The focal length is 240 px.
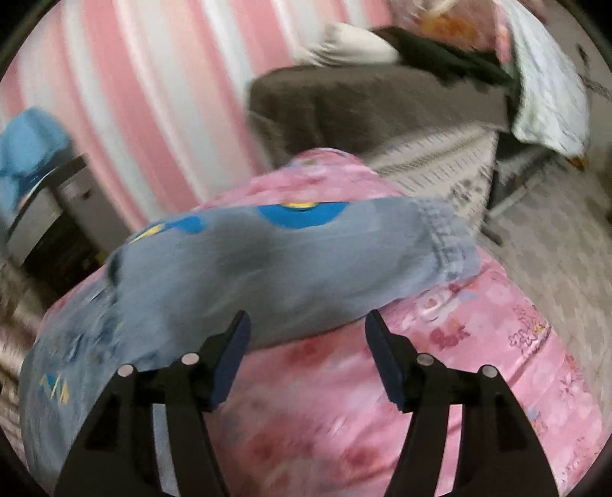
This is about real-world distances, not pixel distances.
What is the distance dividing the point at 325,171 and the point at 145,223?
0.821m

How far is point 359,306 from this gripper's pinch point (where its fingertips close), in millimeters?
57

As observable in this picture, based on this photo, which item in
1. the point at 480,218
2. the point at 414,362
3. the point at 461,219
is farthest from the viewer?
the point at 480,218

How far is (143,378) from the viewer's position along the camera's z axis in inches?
2.45

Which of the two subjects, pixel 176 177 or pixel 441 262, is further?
pixel 176 177

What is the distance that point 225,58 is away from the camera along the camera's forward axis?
1.865 ft

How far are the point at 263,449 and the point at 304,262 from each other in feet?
0.499

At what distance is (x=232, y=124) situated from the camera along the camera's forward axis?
732 millimetres

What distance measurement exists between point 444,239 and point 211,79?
840mm

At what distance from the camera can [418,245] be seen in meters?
0.188

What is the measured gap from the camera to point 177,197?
809mm

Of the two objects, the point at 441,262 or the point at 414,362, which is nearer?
the point at 414,362

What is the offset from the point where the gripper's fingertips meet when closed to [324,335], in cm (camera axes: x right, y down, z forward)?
(1.2, 2.6, 3.9)

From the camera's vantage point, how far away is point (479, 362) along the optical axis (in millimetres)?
116

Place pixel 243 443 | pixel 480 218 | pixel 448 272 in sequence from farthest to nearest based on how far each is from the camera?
pixel 480 218 → pixel 448 272 → pixel 243 443

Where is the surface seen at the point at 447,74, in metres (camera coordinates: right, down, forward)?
(0.322, -0.404, 0.350)

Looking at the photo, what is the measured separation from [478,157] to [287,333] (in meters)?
0.833

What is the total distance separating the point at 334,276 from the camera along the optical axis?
0.620ft

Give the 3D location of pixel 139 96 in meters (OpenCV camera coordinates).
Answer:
(-0.572, -0.533, 0.522)

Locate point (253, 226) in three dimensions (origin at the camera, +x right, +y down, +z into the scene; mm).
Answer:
(-53, -24, 228)

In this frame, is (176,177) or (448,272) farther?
(176,177)

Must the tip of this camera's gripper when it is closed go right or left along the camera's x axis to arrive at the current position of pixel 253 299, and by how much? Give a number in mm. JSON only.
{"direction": "left", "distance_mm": 44}

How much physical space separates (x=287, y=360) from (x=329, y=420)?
5.5cm

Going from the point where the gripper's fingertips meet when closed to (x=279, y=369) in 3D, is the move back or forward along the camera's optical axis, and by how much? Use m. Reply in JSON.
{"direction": "forward", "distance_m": 0.028}

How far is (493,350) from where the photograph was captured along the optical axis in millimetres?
117

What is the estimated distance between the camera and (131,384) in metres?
0.053

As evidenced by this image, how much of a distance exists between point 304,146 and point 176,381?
0.473m
